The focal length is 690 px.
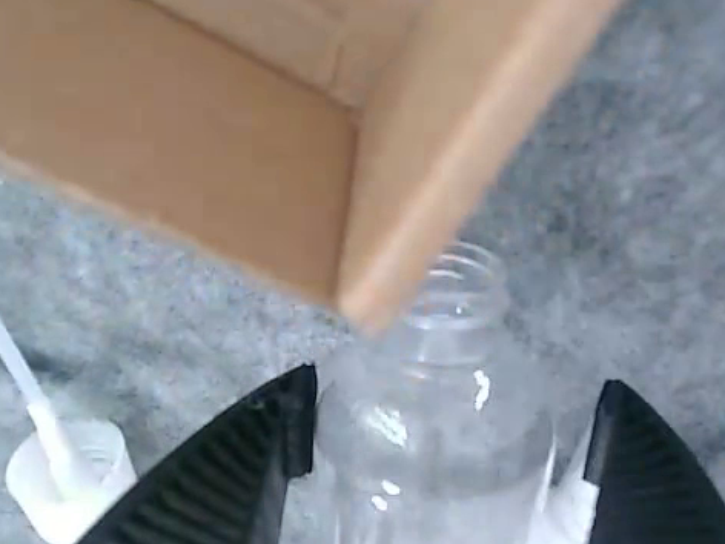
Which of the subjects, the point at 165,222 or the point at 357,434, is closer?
the point at 165,222

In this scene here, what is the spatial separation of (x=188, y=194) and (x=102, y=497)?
0.325 feet

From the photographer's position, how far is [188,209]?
2.68 inches

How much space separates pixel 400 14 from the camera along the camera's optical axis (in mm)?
105

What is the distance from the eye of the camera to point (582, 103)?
0.117 meters

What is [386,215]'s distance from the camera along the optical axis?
0.066 metres

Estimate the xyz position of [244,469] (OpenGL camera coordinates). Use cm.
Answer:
(-1.8, -3.0, -10.5)

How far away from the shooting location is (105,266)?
139 mm

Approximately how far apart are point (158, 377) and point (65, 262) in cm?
3.1

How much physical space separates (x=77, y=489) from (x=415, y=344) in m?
0.076

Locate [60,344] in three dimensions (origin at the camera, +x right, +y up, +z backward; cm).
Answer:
(-6.3, -1.5, -14.9)

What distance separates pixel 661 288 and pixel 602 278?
0.011m

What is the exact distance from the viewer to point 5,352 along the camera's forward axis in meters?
0.152

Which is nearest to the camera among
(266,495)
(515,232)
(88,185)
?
(88,185)

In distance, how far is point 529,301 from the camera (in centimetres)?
13.4

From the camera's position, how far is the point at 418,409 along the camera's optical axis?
0.412ft

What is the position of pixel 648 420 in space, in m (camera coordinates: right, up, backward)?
(0.048, -0.025, -0.115)

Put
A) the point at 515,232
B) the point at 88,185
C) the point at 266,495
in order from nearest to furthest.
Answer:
the point at 88,185, the point at 266,495, the point at 515,232

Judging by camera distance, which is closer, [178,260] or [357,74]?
[357,74]

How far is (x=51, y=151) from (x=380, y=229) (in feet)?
0.102

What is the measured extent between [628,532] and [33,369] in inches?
4.90

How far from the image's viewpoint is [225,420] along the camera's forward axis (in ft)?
0.377

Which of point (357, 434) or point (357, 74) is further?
point (357, 434)
